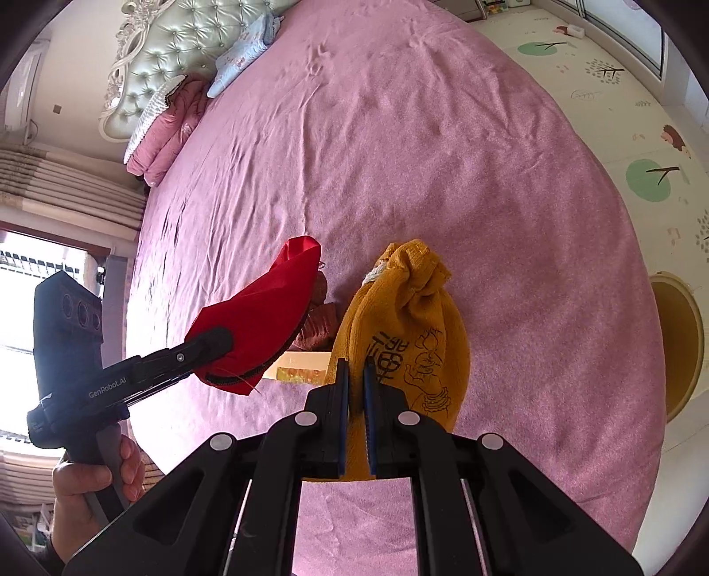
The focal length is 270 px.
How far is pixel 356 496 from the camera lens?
0.257 metres

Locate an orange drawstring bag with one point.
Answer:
(411, 336)

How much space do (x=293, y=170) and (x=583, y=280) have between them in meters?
0.438

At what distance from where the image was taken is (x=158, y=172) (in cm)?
125.9

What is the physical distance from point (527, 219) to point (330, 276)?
23.2 cm

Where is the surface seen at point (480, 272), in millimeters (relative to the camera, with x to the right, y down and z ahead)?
(118, -24, 231)

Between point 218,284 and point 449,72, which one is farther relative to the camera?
point 218,284

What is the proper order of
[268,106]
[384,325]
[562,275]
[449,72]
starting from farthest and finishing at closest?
1. [268,106]
2. [449,72]
3. [562,275]
4. [384,325]

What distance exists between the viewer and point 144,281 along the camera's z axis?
3.401 ft

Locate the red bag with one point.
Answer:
(265,323)

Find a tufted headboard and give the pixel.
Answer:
[177,53]

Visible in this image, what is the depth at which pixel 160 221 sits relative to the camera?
1.026 m

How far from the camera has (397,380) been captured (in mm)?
129

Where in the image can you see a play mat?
(642,155)

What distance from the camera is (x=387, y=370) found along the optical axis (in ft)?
0.415

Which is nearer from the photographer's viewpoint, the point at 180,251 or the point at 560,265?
the point at 560,265

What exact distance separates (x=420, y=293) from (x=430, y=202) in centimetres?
17.7

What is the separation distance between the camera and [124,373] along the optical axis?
139mm

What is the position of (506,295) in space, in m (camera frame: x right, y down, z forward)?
(0.136, -0.002, 0.215)

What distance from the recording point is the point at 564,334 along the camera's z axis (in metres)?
0.178

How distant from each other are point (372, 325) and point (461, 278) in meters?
0.154
